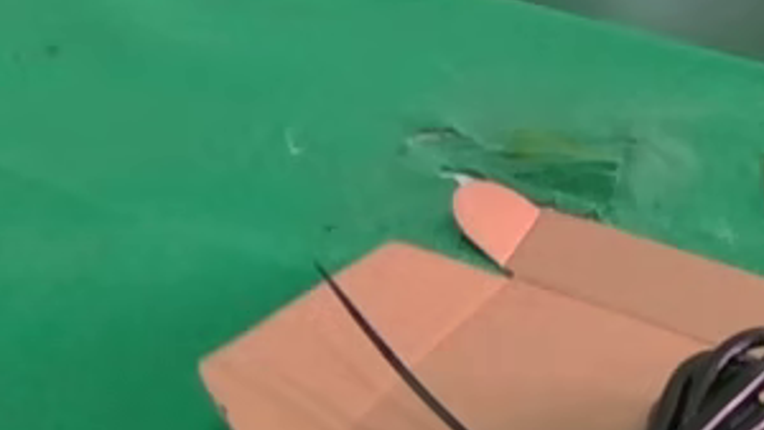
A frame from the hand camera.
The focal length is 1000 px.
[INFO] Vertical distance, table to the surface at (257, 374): 4.6 cm
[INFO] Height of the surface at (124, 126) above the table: 0.0 cm
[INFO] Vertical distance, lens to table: 27.3 cm
